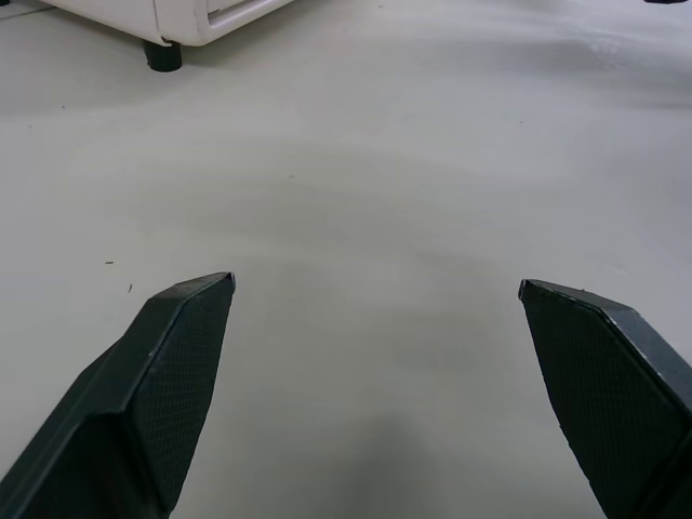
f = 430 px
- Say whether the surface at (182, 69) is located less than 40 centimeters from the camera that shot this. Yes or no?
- yes
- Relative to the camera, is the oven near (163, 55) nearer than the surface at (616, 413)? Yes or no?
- no
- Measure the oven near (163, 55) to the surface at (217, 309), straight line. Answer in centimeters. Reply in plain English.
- Measured point to point, the oven near (163, 55) and the surface at (217, 309) are 23.0 centimeters apart.
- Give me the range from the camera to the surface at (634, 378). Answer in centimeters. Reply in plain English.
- The surface at (634, 378) sits 6.3 centimeters from the camera.
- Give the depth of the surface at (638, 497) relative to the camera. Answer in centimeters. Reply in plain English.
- Looking through the camera, the surface at (638, 497) is about 6.2 centimeters away.
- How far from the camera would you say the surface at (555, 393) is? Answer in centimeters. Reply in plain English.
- The distance between the lens and the surface at (555, 393) is 8.4 centimeters.
